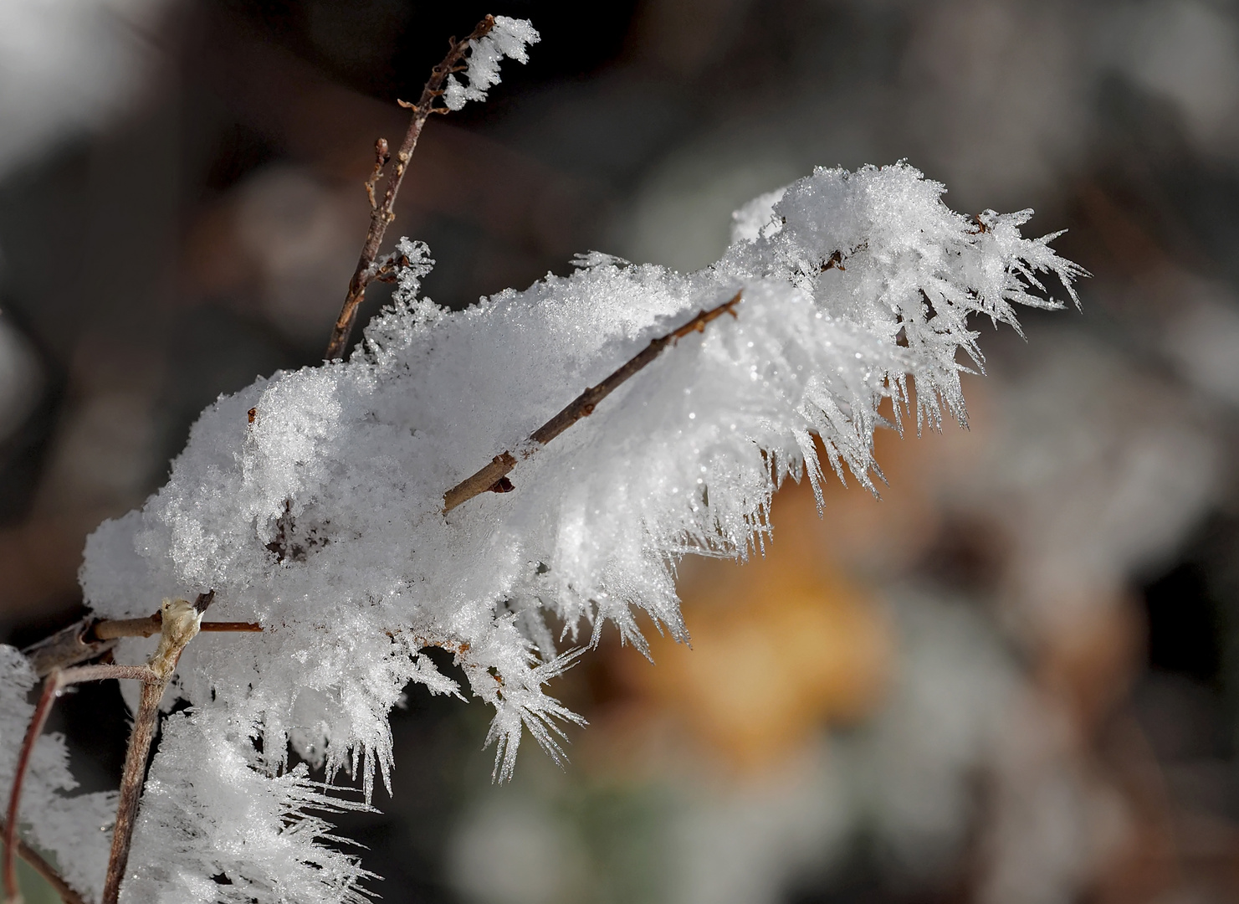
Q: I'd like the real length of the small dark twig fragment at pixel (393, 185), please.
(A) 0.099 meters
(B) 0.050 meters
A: (B)
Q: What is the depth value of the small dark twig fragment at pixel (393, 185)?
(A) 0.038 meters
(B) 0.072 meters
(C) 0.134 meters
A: (C)
